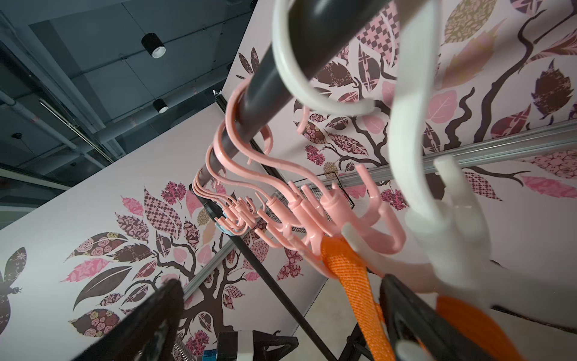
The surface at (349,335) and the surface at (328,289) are 219 mm apart.
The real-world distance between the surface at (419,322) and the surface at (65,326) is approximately 946 mm.
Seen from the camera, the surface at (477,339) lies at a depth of 94 mm.
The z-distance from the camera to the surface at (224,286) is 819 mm.
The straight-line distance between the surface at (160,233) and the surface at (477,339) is 855 mm.
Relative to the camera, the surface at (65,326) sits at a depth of 599 mm.
